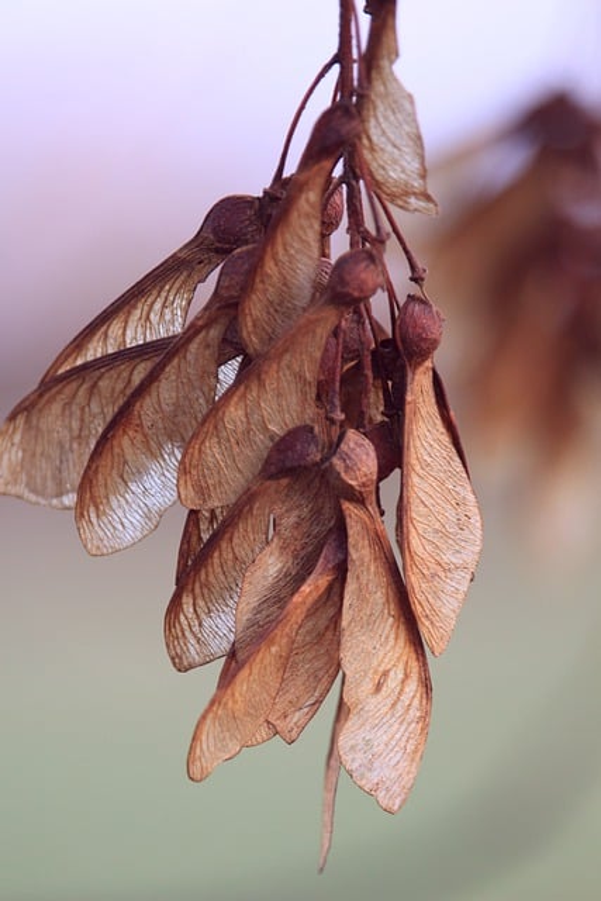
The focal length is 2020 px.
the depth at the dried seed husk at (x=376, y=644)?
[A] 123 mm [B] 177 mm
B
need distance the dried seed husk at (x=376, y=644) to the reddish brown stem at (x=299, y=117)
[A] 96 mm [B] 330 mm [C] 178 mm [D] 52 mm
D
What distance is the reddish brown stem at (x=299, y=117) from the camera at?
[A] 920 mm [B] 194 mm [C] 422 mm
B
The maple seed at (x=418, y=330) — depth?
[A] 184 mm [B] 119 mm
A
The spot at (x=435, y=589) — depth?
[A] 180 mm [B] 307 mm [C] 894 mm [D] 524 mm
A
